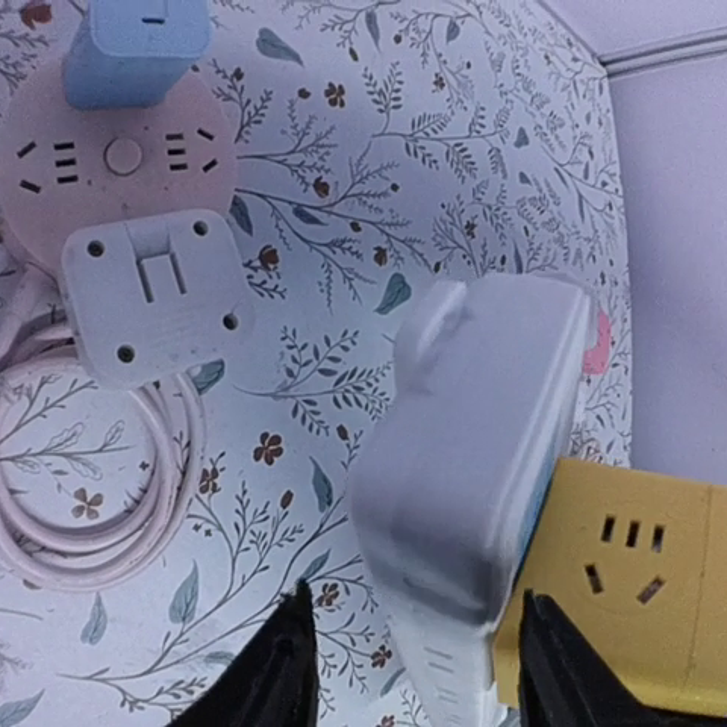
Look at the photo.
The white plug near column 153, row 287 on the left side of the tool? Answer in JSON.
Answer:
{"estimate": true}
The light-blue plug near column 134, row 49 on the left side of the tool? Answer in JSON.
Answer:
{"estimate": true}
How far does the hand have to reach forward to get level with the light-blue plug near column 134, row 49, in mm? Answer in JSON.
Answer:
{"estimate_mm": 88}
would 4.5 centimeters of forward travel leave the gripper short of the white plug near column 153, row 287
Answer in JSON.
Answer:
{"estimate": true}
